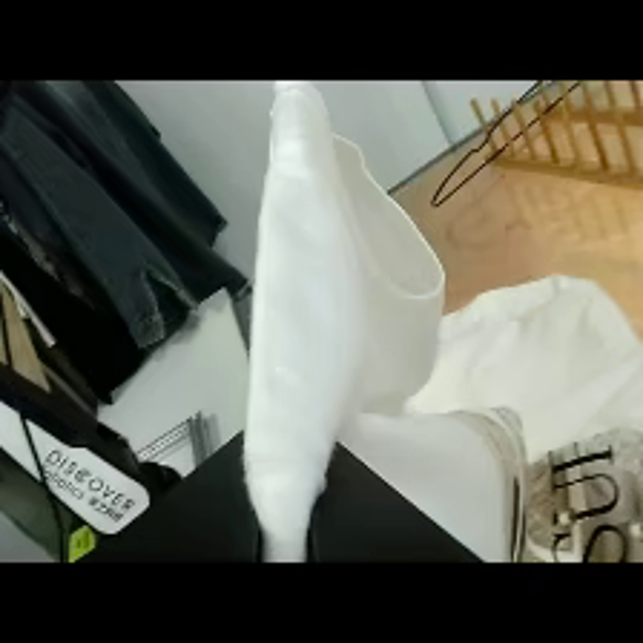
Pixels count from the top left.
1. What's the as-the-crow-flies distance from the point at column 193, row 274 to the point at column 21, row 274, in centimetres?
It's about 28 cm.
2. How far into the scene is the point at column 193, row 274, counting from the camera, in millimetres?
Looks like 1140 mm.
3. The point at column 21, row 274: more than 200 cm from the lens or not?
No.
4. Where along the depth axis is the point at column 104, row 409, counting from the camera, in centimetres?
Depth: 105 cm.
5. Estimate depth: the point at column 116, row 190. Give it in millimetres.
Roughly 1058 mm from the viewpoint.
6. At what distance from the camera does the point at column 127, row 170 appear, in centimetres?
Roughly 106 cm from the viewpoint.
